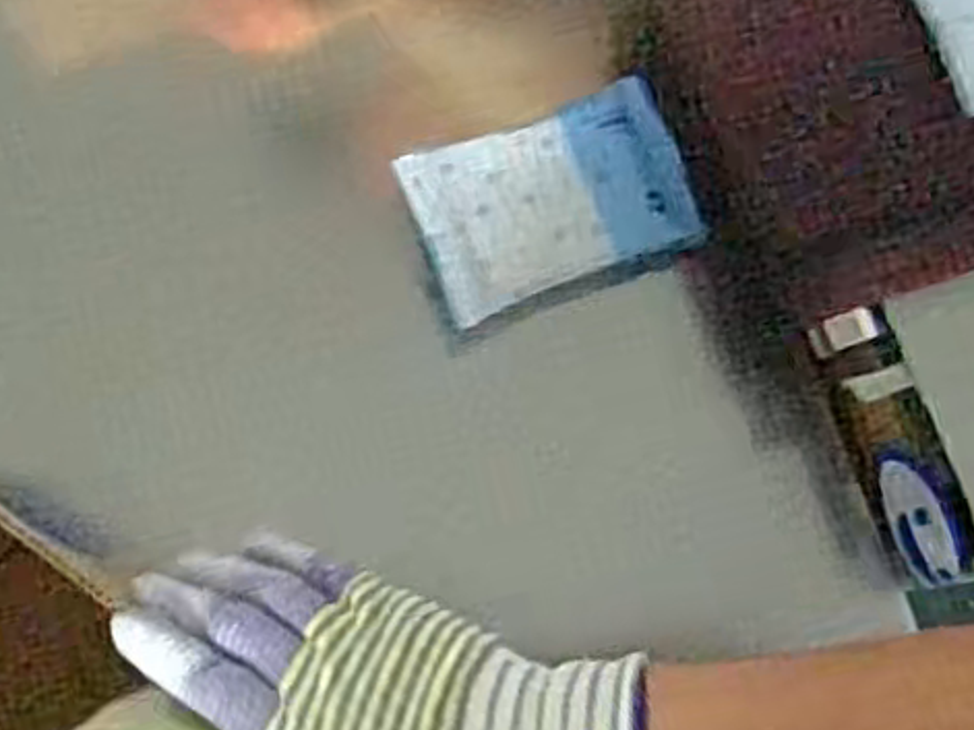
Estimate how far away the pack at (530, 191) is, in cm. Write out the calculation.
Edge pixels: (419, 250), (681, 157)
Real size ~ 13.5 cm
Size in pixels = sqrt((681 - 419)**2 + (250 - 157)**2) = 278 px
Focal length ~ 1330 px
Distance = focal length * real size / size in pixels = 1330 * 13.5 / 278 = 64.6 cm
